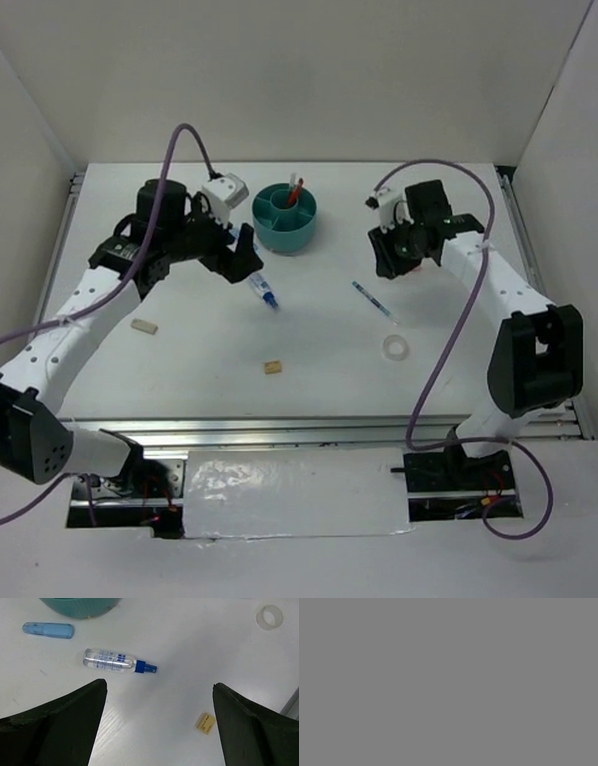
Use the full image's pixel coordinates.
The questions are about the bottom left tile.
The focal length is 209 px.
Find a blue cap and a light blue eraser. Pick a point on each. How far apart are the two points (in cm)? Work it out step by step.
Blue cap: pixel (140, 666), depth: about 37.1 cm
Light blue eraser: pixel (48, 630), depth: about 37.0 cm
Gap in the image plane: about 17.8 cm
Depth gap = 37.1 - 37.0 = 0.1 cm
Distance = sqrt(gap in the image plane^2 + depth gap^2) = sqrt(17.8^2 + 0.1^2) = 17.8 cm
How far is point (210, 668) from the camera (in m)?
0.411
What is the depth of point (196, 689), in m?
0.400
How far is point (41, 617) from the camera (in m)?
0.384
